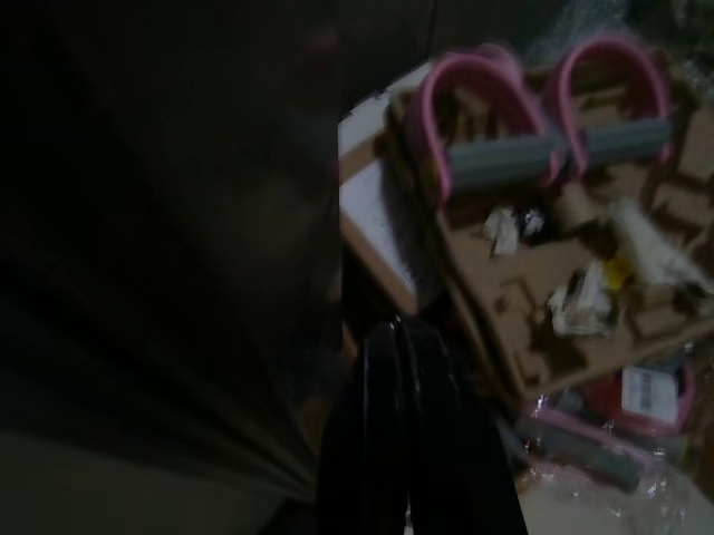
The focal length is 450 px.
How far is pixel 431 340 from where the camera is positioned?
0.09 metres

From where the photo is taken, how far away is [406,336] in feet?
0.31

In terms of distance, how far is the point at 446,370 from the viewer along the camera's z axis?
0.08 m

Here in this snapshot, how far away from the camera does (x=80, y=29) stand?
0.08 metres

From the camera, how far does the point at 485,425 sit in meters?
0.07

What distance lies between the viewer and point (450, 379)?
0.268ft

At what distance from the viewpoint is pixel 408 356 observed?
87mm
